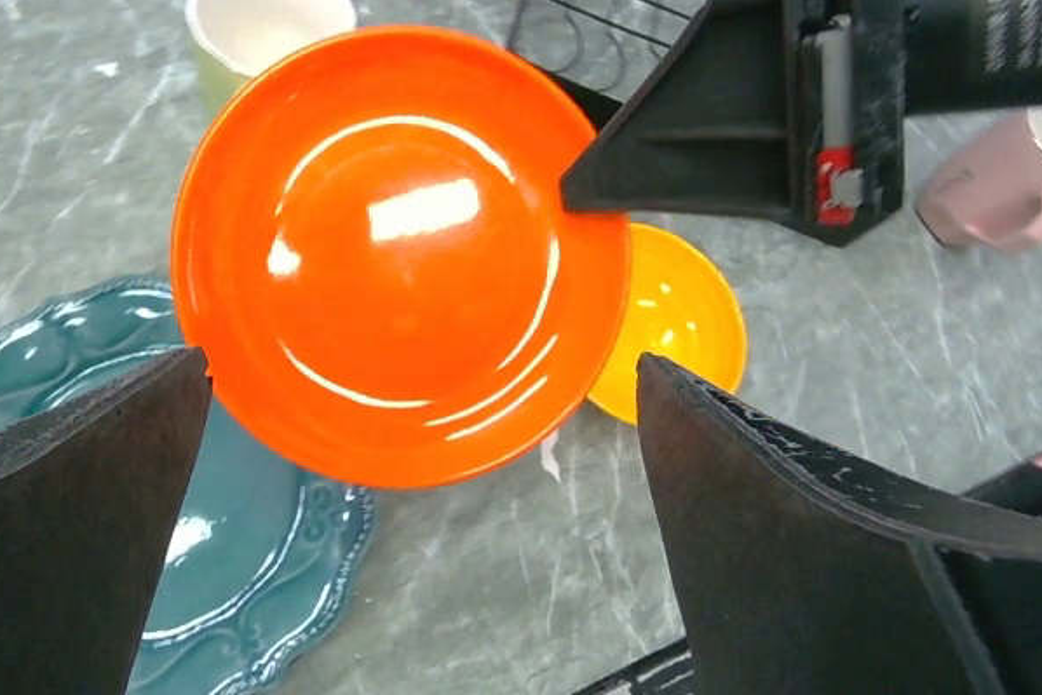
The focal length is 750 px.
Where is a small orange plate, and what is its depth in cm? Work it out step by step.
Pixel: (401, 293)
Edges: (316, 46), (481, 473)
Size in the image = sqrt((481 - 316)^2 + (473 - 46)^2) = 458 px
Real size ≈ 14.8 cm
Distance from the camera = focal length * real size / size in the image = 750 * 14.8 / 458 = 24.2 cm
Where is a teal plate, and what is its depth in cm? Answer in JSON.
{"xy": [272, 533], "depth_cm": 35.6}
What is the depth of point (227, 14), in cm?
38.8
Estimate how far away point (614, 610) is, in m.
0.413
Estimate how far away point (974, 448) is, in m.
0.516
